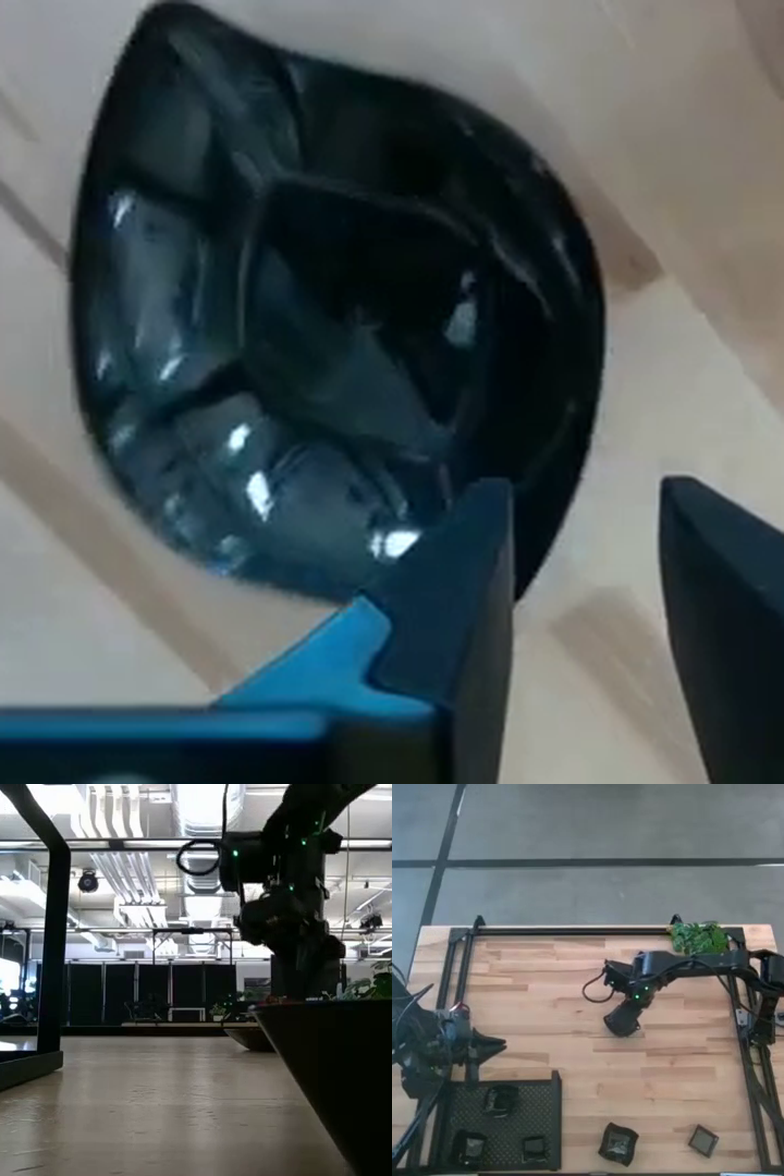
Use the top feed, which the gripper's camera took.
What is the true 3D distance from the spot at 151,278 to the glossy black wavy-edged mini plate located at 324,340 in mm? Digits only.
30

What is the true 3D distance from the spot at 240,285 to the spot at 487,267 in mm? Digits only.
42

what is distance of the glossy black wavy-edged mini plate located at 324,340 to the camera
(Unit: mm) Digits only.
158

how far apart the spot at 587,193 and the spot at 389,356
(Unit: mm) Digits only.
44

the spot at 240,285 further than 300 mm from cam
no

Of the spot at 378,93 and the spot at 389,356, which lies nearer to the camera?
spot at 378,93

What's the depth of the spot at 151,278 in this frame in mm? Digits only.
150

